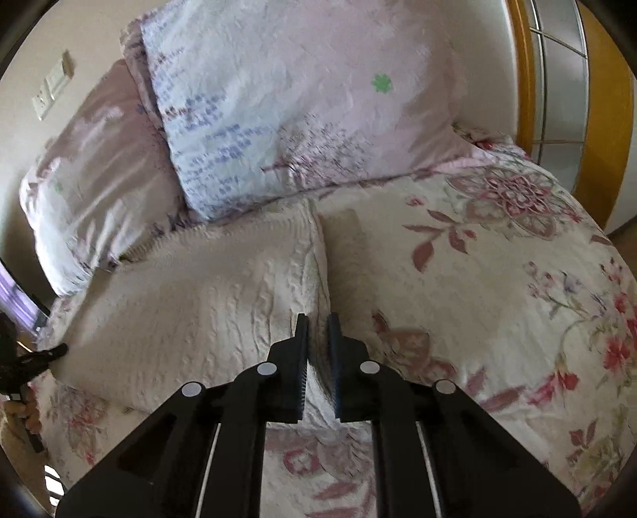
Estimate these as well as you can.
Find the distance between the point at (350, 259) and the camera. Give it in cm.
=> About 22.7 centimetres.
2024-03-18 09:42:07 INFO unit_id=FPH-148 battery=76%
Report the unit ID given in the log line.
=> FPH-148
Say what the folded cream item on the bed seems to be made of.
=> Knitted fabric
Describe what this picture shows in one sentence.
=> A black two-fingered gripper reaches over a bed with floral bedding, two pillows and a folded cream cable-knit item, while another gripper is partly visible at the left edge.
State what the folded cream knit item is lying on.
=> It is lying on the floral bedding.
